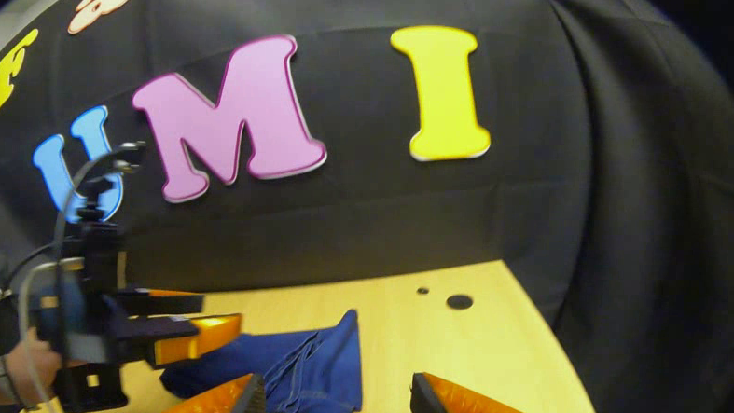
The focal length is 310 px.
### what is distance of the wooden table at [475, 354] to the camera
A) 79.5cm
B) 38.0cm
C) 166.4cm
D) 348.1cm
B) 38.0cm

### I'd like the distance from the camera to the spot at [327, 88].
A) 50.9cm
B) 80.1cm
A) 50.9cm

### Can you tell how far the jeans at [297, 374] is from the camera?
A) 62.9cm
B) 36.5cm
B) 36.5cm

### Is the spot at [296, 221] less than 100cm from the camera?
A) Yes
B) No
A) Yes

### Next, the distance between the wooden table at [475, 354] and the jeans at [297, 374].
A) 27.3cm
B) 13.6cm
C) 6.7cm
A) 27.3cm

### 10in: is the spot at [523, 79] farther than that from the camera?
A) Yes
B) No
A) Yes

